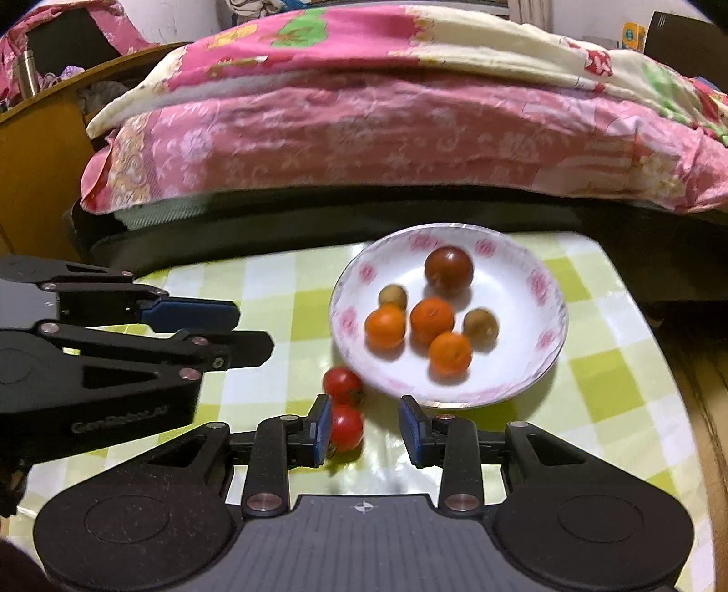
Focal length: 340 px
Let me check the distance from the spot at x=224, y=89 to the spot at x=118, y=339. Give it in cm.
33.1 cm or so.
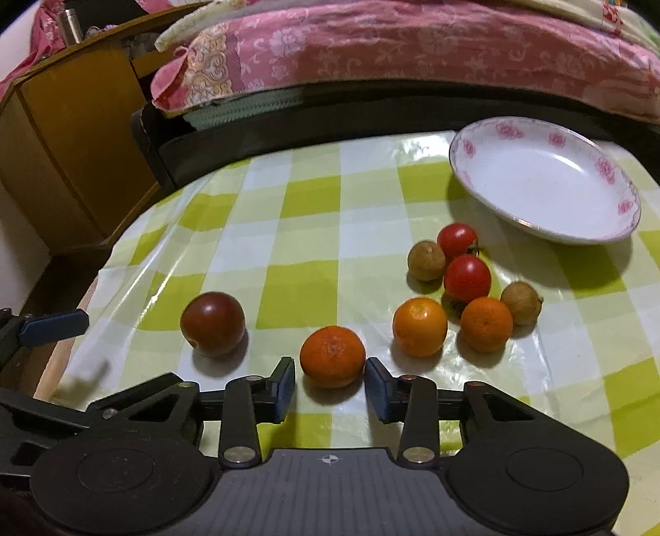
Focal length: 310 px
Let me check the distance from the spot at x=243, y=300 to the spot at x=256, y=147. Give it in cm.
23.0 cm or so.
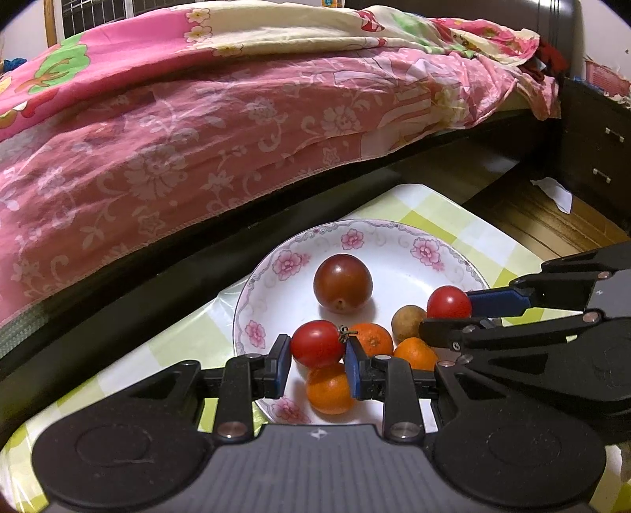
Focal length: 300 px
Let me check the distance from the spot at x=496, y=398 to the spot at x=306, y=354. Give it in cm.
9.5 cm or so.
